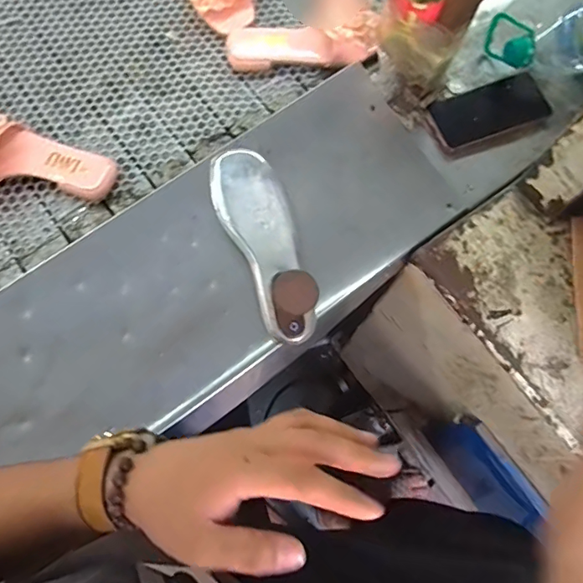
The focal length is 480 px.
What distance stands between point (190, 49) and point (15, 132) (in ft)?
0.893

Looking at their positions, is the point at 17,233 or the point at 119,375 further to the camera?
the point at 17,233

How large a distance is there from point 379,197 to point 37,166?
44.8cm

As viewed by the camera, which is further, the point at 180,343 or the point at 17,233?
the point at 17,233

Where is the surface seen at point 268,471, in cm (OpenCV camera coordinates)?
(-1.5, 11.3, 30.0)

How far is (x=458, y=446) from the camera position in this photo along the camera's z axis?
117.7 centimetres

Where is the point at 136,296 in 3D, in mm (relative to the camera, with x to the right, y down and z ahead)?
(-182, 5, 559)

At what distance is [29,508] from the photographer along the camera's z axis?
1.138 ft

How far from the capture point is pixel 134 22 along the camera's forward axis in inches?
28.37

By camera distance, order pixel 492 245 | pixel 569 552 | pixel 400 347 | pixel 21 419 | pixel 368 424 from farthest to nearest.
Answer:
pixel 368 424 → pixel 400 347 → pixel 492 245 → pixel 21 419 → pixel 569 552

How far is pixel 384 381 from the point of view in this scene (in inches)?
39.96

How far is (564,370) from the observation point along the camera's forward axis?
54.9cm

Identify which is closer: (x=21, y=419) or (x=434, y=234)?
(x=21, y=419)

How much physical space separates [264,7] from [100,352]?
0.559m

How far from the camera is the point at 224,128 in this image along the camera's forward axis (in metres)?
0.668

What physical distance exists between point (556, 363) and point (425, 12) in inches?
16.71

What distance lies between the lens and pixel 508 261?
586 mm

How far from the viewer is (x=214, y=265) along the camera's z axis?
573mm

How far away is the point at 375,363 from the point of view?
101.2 centimetres

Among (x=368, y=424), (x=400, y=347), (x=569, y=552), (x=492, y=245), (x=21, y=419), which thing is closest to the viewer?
(x=569, y=552)

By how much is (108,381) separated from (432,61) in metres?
0.534

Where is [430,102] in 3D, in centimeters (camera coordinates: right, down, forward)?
(18.8, -25.6, 64.6)

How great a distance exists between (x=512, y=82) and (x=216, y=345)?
55.0 cm
